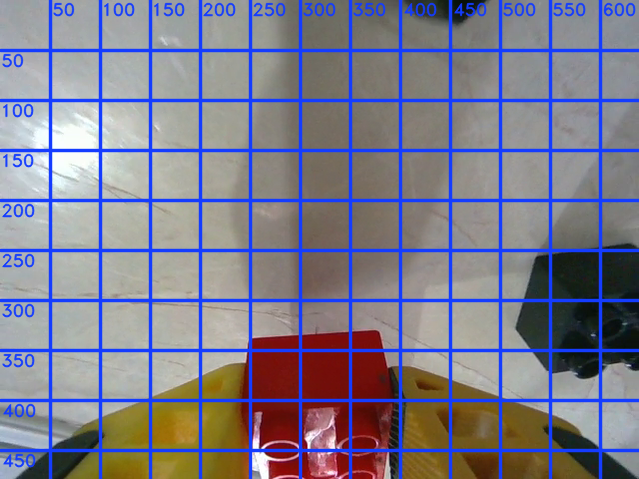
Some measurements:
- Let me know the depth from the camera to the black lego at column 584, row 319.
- about 4.1in
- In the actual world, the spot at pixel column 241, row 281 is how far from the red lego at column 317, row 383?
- about 1.5in
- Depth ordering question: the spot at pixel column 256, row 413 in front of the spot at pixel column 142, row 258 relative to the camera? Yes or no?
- yes
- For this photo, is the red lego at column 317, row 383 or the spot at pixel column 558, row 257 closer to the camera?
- the red lego at column 317, row 383
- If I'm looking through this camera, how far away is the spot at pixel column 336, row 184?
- about 3.8in
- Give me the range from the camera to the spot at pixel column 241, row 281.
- about 4.3in
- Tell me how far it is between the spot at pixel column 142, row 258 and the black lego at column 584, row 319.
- about 4.7in
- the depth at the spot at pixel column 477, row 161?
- about 3.8in
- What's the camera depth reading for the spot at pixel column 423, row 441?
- about 2.4in
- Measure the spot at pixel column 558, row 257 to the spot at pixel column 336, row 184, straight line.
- about 2.9in
